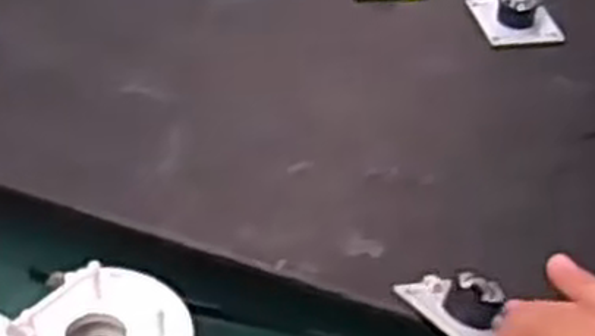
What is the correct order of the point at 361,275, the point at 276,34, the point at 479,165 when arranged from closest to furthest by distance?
the point at 361,275
the point at 479,165
the point at 276,34

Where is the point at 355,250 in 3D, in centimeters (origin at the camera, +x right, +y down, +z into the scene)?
(2.4, 3.4, 47.3)

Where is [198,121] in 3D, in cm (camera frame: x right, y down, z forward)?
(-4.6, -2.2, 53.2)

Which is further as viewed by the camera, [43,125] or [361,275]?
[43,125]

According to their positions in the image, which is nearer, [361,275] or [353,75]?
[361,275]

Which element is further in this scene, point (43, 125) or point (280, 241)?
point (43, 125)

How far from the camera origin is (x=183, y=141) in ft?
1.707

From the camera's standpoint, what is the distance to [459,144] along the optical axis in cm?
53.2

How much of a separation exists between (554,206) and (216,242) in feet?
0.488

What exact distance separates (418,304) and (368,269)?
3.7 centimetres

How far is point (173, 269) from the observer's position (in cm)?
49.0

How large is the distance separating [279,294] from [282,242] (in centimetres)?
3.1

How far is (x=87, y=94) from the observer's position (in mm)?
541

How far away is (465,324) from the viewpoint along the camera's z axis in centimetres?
42.4

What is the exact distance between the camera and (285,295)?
0.493m

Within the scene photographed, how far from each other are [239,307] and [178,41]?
0.153m

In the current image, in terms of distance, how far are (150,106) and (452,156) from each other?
143mm

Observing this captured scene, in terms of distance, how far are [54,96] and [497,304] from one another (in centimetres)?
23.6

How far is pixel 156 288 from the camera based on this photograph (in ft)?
1.512

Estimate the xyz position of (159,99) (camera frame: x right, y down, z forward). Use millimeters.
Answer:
(-65, -32, 541)

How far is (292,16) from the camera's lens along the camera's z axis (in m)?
0.601

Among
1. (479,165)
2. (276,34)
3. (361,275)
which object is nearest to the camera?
(361,275)

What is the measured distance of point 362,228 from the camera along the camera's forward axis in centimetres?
48.2
